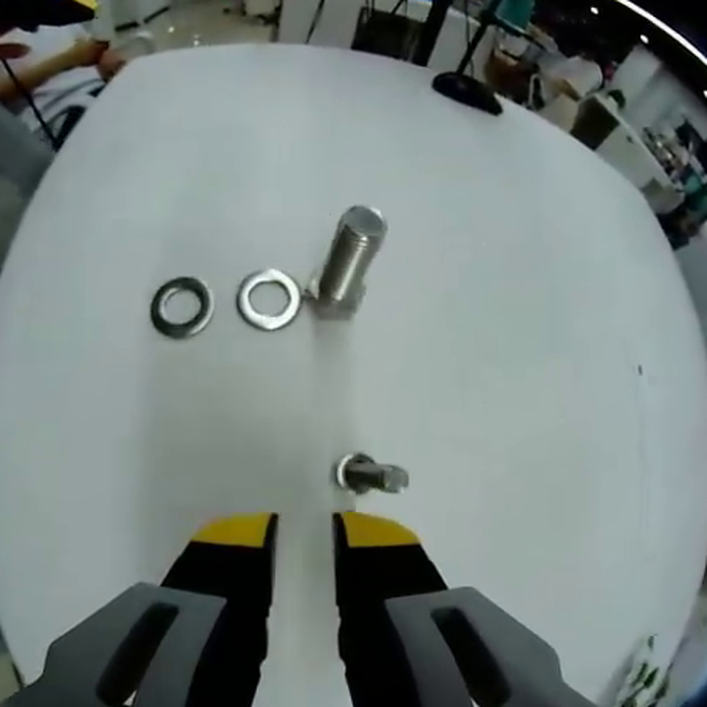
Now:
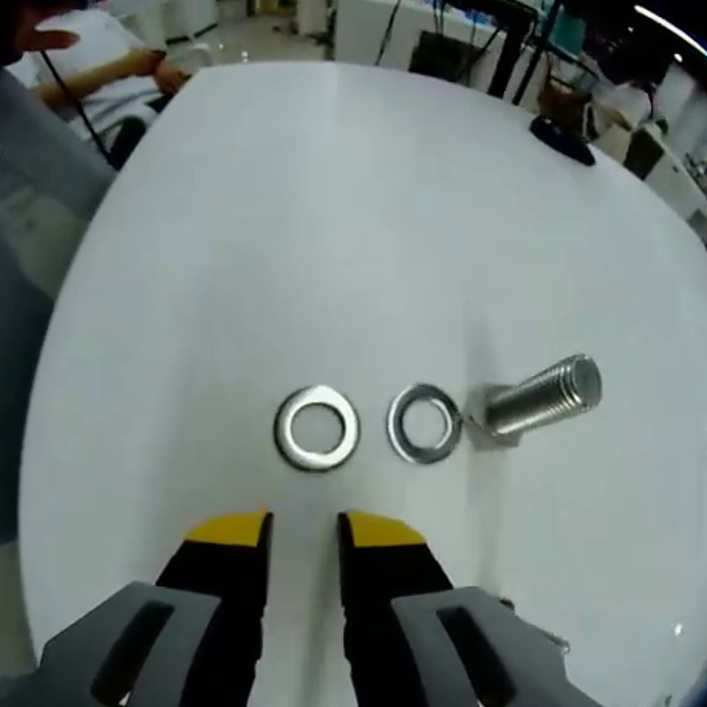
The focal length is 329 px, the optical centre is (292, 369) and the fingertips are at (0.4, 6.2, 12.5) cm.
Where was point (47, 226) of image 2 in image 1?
[2, 208]
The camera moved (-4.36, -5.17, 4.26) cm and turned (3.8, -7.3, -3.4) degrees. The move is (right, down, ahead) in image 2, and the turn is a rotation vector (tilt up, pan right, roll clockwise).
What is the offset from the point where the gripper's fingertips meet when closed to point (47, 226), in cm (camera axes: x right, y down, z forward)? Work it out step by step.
Match in image 1: (2, 208)
Lens distortion: too large to triangulate
Depth by eye ≈ 16.7 cm
Right of the camera ≈ -17.3 cm
Down from the camera ≈ -10.1 cm
Offset = (right, down, depth) - fingertips = (-17.3, -10.1, 16.7) - (0.4, 6.2, 12.5) = (-17.7, -16.3, 4.2) cm
Between the fingers? no
